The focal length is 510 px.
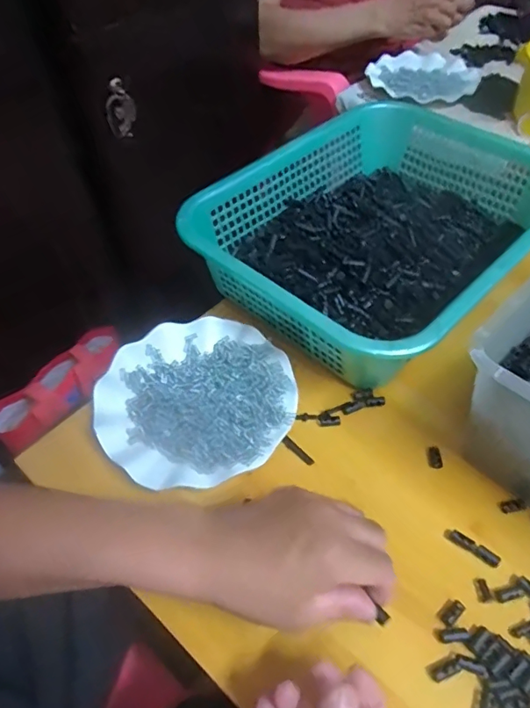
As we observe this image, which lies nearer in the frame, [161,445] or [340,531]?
[340,531]

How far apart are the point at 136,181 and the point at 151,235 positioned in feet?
0.366

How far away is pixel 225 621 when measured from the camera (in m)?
0.375

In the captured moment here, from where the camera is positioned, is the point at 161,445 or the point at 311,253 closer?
the point at 161,445

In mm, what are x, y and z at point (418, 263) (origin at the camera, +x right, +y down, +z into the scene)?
(161, -95, 536)

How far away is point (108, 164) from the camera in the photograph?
78.3 cm

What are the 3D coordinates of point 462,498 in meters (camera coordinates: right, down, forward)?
(0.166, 0.121, 0.431)

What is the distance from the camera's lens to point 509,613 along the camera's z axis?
372mm

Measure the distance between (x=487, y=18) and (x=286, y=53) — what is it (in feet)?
1.698

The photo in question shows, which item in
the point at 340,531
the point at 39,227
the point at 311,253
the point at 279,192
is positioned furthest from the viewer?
the point at 39,227

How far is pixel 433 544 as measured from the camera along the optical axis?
0.407 meters

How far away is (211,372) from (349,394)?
0.135 m

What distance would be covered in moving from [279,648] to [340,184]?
552 mm

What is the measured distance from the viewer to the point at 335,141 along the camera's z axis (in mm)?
657

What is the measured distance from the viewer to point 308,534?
1.021 feet

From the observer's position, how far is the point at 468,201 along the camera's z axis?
666 mm

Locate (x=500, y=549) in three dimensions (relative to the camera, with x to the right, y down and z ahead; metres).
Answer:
(0.184, 0.153, 0.401)

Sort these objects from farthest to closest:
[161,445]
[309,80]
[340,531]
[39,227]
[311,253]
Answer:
[309,80] > [39,227] > [311,253] > [161,445] > [340,531]

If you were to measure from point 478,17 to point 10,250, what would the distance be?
1101 millimetres

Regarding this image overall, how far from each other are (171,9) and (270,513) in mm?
754

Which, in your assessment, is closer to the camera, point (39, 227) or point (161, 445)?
point (161, 445)

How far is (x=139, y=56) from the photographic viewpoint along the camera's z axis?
28.85 inches

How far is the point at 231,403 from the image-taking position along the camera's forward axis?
1.533 feet
